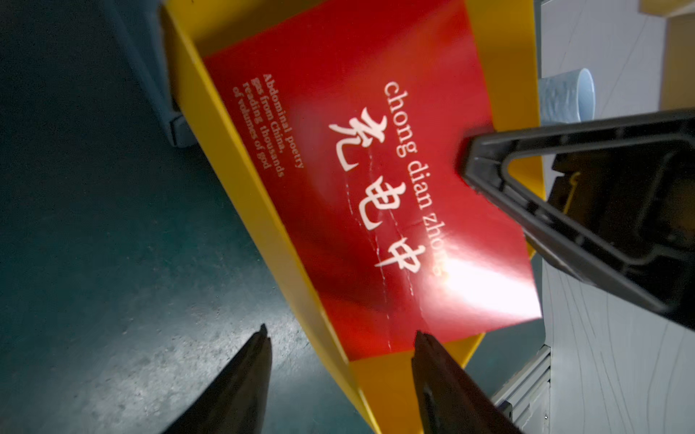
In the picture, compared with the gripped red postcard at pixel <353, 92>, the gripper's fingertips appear lower.
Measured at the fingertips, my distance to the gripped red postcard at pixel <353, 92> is 3.6 inches.
